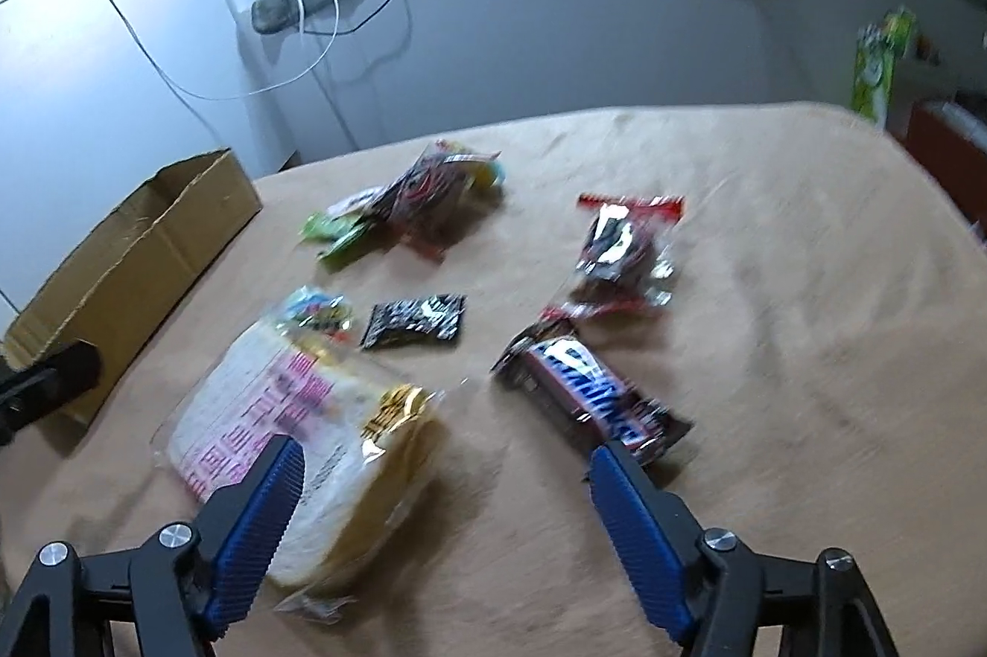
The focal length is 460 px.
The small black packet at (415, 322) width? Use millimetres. Maybe 23 millimetres.
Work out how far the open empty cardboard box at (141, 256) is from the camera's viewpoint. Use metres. The open empty cardboard box at (141, 256) sits about 0.278 metres away.
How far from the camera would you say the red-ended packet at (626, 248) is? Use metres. The red-ended packet at (626, 248) sits about 0.185 metres away.
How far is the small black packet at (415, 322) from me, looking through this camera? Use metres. 0.219 metres.
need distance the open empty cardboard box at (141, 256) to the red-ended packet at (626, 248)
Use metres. Looks like 0.311 metres.
